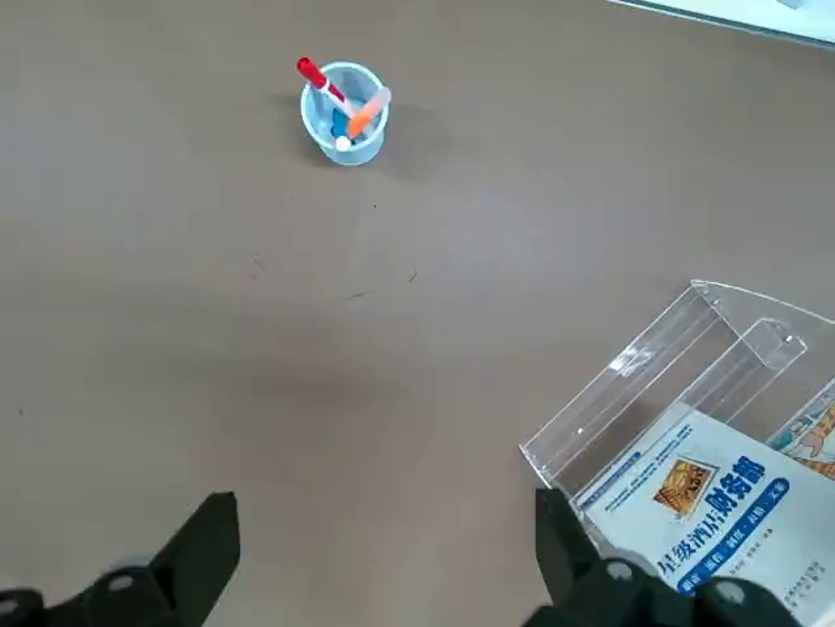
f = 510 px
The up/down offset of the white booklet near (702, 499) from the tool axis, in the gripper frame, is 158 mm down.
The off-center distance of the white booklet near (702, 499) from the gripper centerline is 279 mm right.
